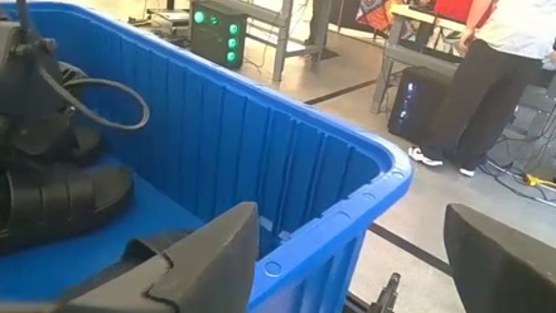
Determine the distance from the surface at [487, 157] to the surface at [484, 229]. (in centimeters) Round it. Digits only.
309
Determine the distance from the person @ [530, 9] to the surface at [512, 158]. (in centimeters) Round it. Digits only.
123
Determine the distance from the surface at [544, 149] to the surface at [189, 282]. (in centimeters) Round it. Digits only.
333
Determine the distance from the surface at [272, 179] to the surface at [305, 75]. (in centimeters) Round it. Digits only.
359
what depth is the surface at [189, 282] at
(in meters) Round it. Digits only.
0.07
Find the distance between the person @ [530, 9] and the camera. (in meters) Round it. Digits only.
1.93
